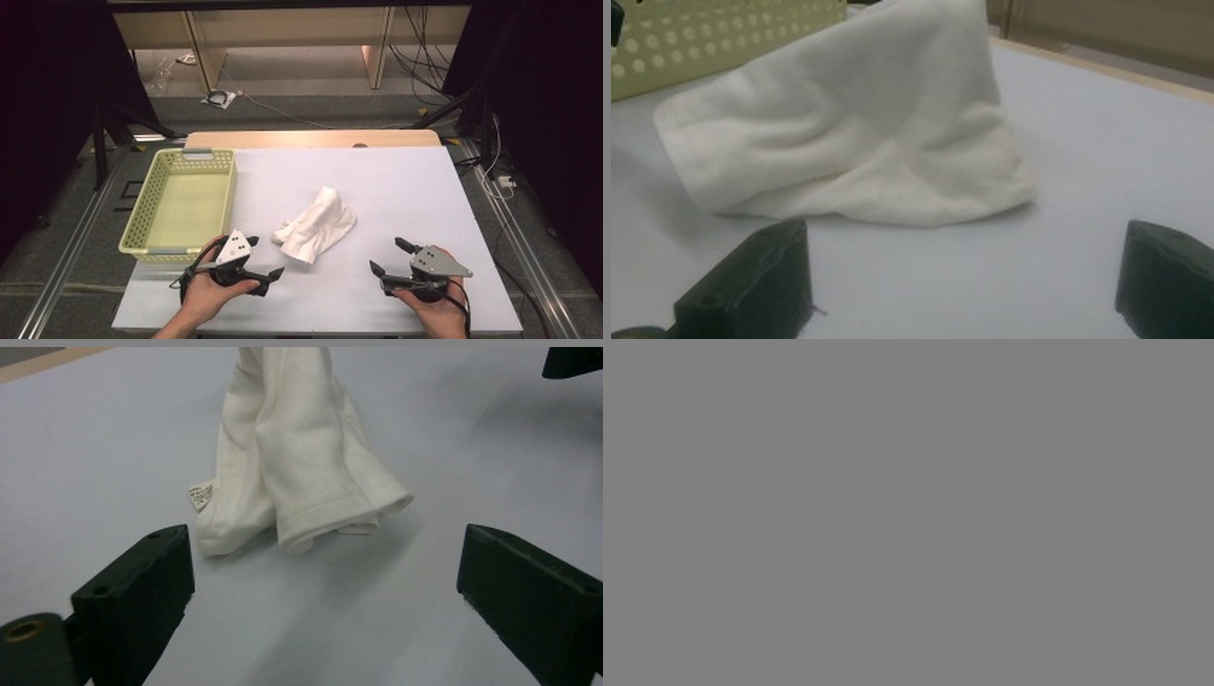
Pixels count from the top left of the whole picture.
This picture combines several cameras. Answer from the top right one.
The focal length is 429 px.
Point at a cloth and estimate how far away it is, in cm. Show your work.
Pixel: (855, 145)
Edges: (678, 175), (997, 89)
Size in pixels = sqrt((997 - 678)**2 + (175 - 89)**2) = 330 px
Real size ~ 16.2 cm
Depth = focal length * real size / size in pixels = 429 * 16.2 / 330 = 21.1 cm
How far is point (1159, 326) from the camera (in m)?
0.083
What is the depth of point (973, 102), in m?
0.220
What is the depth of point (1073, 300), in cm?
18.2
